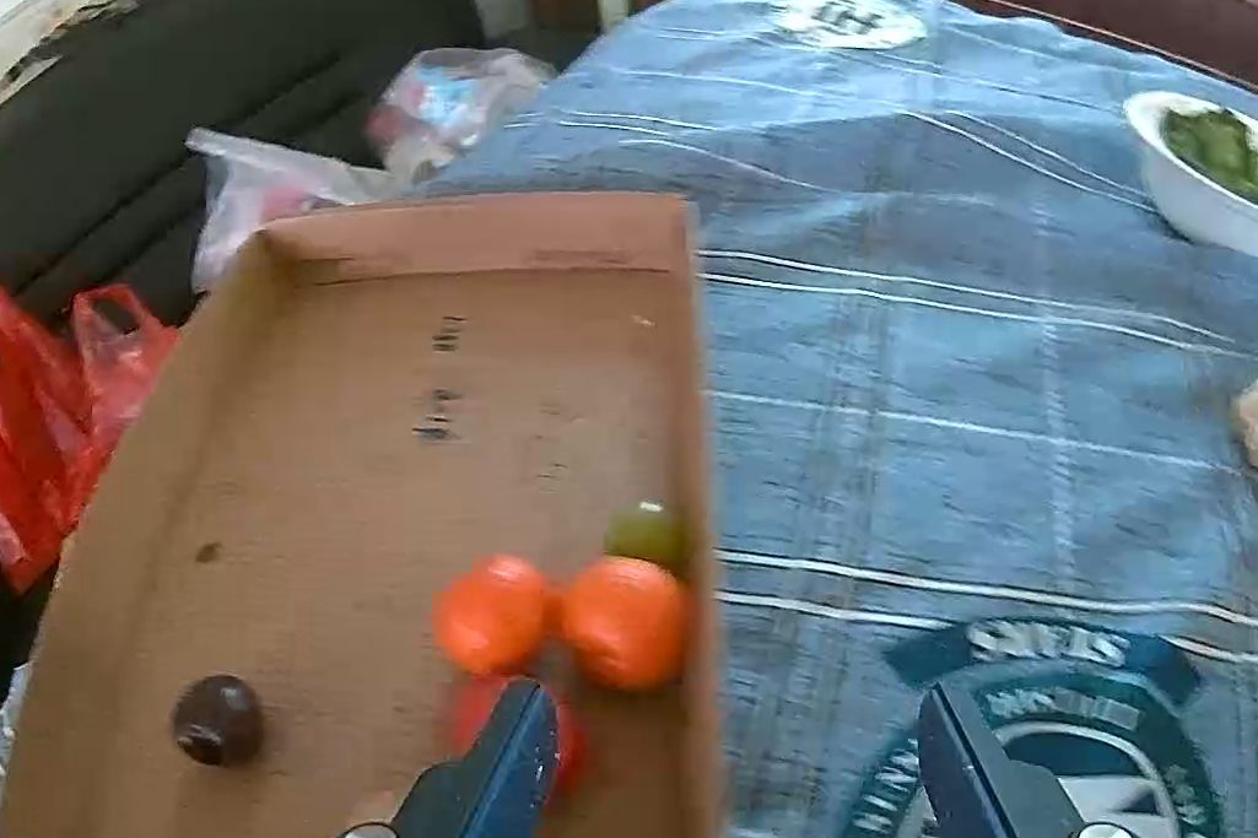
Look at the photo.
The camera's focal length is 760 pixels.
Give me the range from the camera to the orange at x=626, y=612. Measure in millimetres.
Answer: 187 mm.
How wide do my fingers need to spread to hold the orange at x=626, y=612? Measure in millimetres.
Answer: 32 mm.
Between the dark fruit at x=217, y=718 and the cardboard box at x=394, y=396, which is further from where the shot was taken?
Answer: The cardboard box.
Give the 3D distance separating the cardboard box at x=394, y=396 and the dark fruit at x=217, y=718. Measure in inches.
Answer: 5.5 in.
